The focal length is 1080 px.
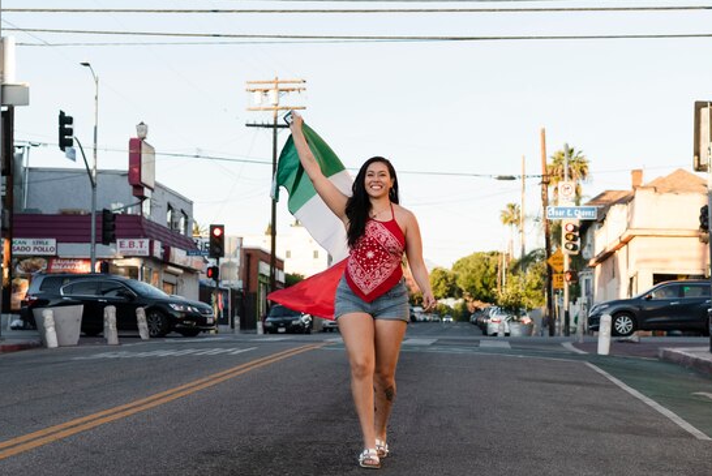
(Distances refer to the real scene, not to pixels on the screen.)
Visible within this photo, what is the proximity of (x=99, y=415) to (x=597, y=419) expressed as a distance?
4389 millimetres

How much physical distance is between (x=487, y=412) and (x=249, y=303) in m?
63.2

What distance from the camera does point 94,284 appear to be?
29.1 meters

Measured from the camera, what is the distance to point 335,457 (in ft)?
23.1

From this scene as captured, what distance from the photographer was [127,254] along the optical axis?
49.3m

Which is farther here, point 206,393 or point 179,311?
point 179,311

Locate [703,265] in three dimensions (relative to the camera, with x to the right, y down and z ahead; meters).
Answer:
(15.08, 1.19, 46.67)

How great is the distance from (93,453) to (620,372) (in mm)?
10760

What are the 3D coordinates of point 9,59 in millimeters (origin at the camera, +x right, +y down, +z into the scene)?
(-7673, -3959, 23984)

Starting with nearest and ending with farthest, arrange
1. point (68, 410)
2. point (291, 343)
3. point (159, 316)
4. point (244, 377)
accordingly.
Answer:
point (68, 410)
point (244, 377)
point (291, 343)
point (159, 316)

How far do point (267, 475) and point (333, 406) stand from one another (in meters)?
3.56

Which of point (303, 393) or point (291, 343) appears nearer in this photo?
point (303, 393)

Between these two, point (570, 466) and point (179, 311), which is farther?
point (179, 311)

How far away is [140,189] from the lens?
165 feet

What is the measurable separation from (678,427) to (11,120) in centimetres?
1890

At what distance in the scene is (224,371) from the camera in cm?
1356

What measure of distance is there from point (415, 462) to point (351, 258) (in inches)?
55.1

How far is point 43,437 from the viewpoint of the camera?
778 cm

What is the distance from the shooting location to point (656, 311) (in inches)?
1213

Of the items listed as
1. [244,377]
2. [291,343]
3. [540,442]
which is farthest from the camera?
[291,343]

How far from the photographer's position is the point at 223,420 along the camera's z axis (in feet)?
28.7

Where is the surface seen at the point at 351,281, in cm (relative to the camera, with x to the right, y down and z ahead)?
(-3, 26, 663)

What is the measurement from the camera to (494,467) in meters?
6.81
